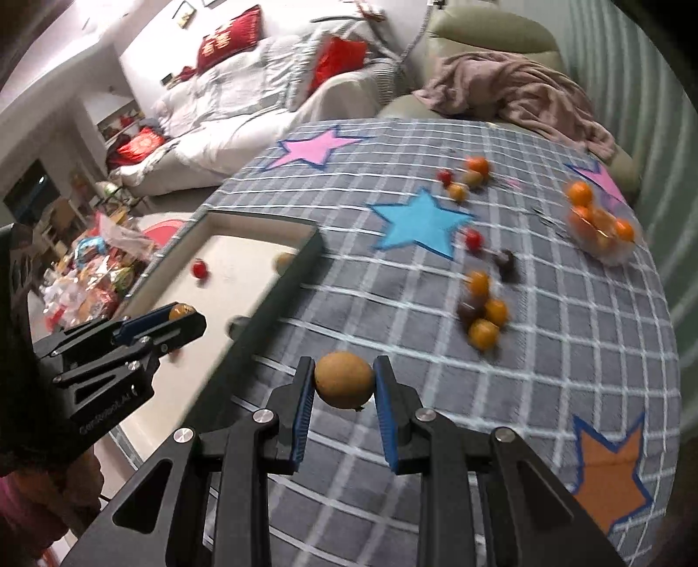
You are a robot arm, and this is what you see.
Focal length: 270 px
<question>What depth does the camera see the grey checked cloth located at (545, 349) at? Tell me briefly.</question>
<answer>It's 173 mm away.</answer>
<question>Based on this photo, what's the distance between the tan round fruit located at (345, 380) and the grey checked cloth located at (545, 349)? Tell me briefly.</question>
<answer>182 mm or so.</answer>
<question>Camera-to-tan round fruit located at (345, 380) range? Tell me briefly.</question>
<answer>103 mm from the camera.</answer>
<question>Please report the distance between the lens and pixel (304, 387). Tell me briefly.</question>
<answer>94 mm or so.</answer>
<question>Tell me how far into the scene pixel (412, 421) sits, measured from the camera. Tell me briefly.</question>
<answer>72 mm, roughly.</answer>
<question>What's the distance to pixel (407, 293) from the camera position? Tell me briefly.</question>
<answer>Depth: 236 mm.</answer>
